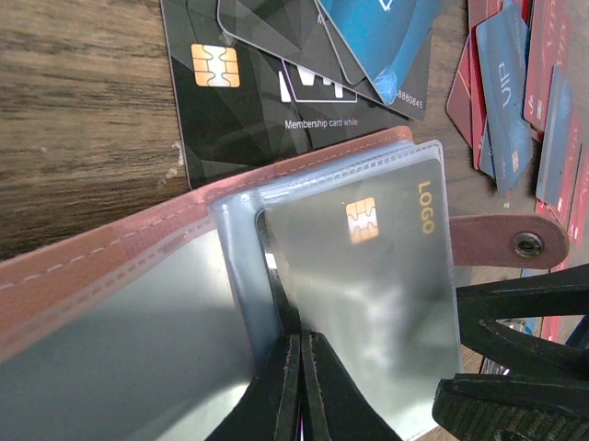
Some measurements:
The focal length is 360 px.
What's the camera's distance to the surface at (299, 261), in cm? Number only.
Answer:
8.7
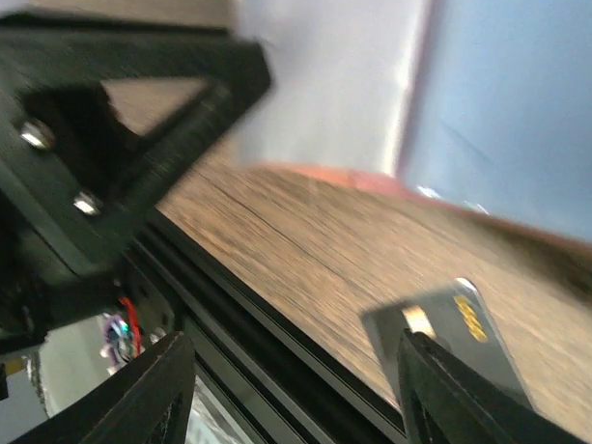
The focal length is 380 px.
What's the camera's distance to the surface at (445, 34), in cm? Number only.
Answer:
11.4
